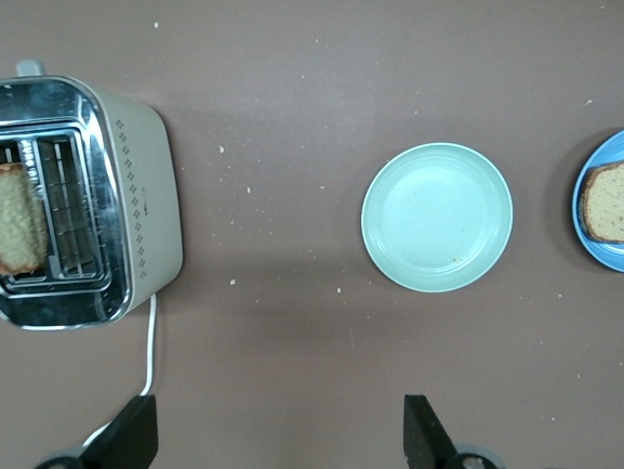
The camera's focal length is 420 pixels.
Operator: Say the depth of the point at (270, 155).
Robot: 570 mm
Operator: What is the depth value of the point at (354, 385)?
Robot: 621 mm
Operator: How much distance separates the camera from the point at (114, 41)?
Robot: 550 mm
Operator: Tell me the distance from the viewpoint to the point at (142, 223).
Robot: 451 mm
Operator: Estimate the camera's range to the point at (594, 82).
Robot: 545 mm
Operator: Find the distance between the point at (366, 313) and the camera.
Robot: 603 mm
Operator: Calculate the distance from the point at (366, 313) to the point at (594, 82).
Robot: 426 mm
